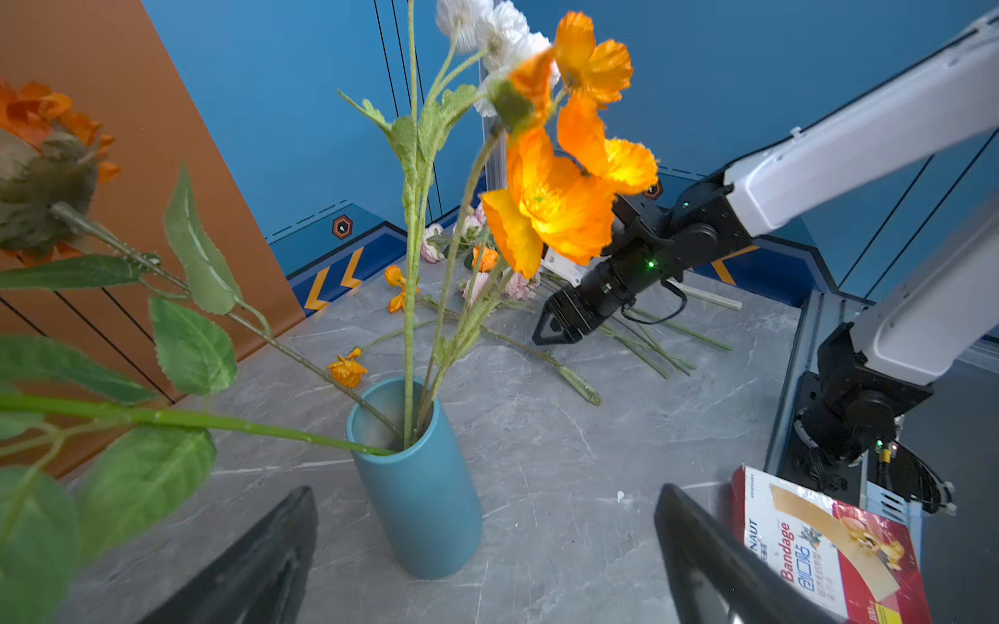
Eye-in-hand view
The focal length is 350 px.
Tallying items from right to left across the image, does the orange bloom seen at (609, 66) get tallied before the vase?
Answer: yes
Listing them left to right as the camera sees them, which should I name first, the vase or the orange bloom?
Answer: the vase
